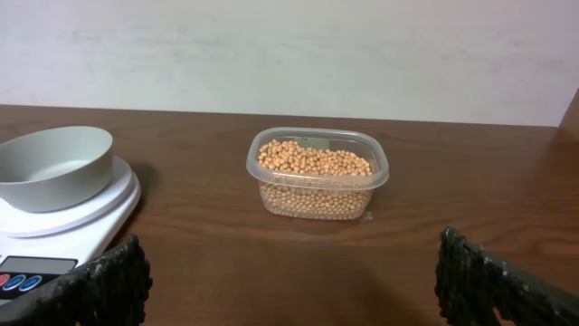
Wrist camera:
- In what sideways direction, relative to this photo, does the scale at pixel (52,240) have to be moved to line up with the gripper?
- right
- Would the smooth pale bowl at pixel (55,159) be described as being to the right of the gripper? Reply YES or NO.
- NO
- As seen in the frame, should the scale at pixel (52,240) be carried up or down to reach the smooth pale bowl at pixel (55,159)?
- up
